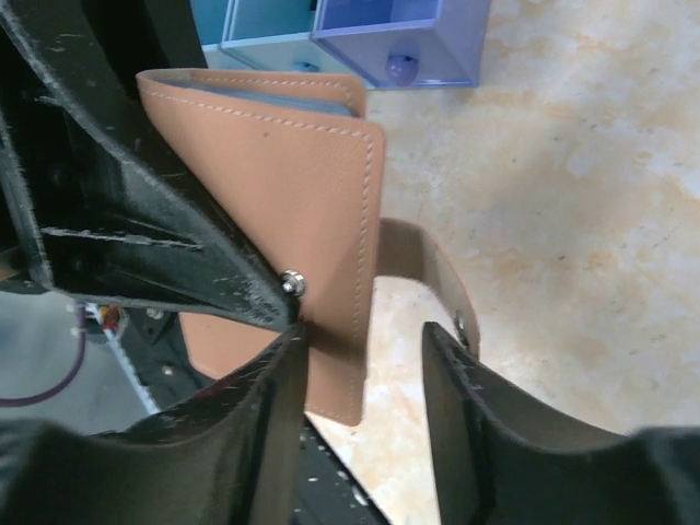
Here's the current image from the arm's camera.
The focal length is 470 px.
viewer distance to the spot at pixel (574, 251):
253 mm
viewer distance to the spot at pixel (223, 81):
135 mm
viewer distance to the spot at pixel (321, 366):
153 mm
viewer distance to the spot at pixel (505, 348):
270 mm
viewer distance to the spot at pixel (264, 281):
139 mm
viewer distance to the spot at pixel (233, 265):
140 mm
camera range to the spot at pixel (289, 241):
135 mm
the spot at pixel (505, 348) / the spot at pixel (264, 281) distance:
180 mm
